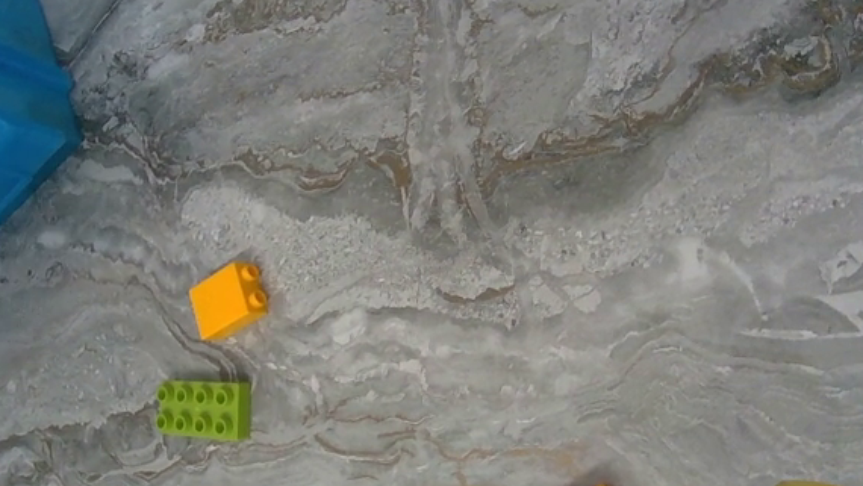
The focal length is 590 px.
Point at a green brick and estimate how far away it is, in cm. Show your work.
Pixel: (211, 411)
Opposite edges: (201, 436), (204, 381)
Size in pixels = √((204 - 201)² + (436 - 381)²) = 55 px
Physical size ≈ 3.0 cm
Depth = focal length × physical size / size in pixels = 590 × 3.0 / 55 = 32.2 cm
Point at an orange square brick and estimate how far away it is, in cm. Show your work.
Pixel: (230, 297)
Opposite edges: (196, 316), (259, 284)
Size in pixels = √((259 - 196)² + (316 - 284)²) = 71 px
Physical size ≈ 4.2 cm
Depth = focal length × physical size / size in pixels = 590 × 4.2 / 71 = 34.9 cm
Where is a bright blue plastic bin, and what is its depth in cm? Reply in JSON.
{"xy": [32, 132], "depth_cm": 37.1}
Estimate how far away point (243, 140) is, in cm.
35.0
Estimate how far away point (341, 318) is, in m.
0.311
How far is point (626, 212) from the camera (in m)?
0.251
